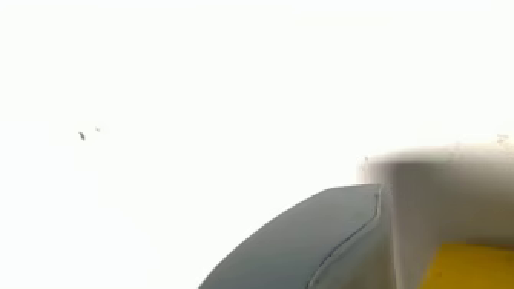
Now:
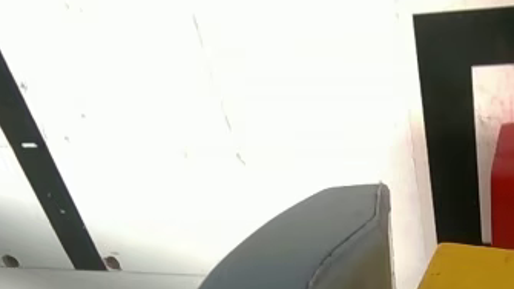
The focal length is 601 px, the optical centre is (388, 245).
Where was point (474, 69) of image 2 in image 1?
out of view
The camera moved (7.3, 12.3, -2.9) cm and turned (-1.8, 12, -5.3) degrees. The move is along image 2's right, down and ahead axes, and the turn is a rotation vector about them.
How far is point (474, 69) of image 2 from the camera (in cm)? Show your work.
In image 1: out of view, so can't triangulate
Depth by eye: about 20.0 cm
